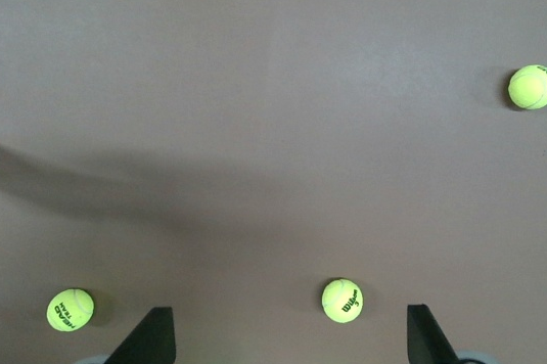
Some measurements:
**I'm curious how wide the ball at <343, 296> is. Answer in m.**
0.065

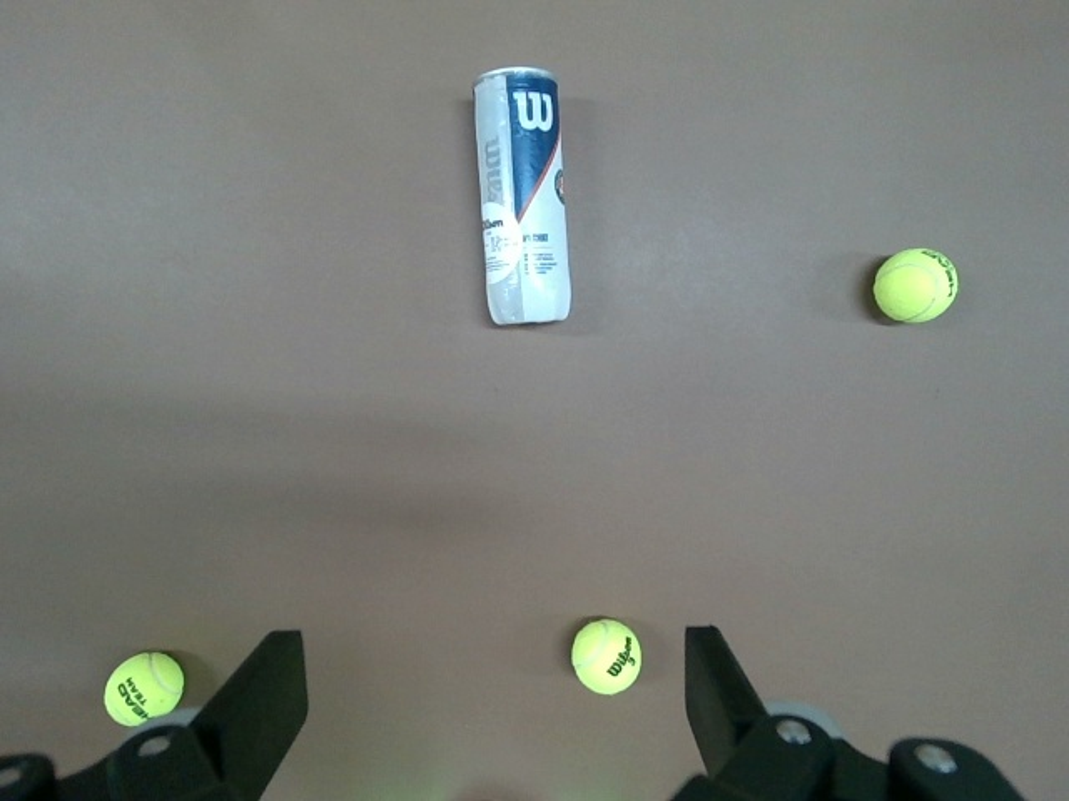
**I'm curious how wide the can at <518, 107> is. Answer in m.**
0.071

